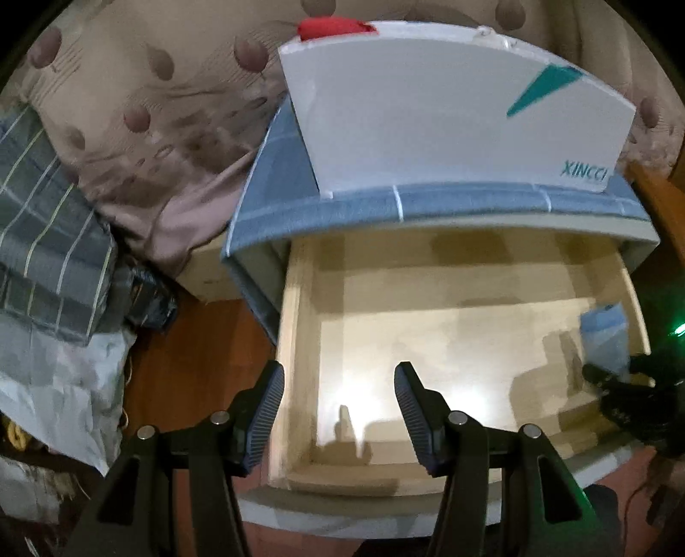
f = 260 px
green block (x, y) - not in this picture
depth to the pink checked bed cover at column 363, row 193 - not visible
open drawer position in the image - column 296, row 342
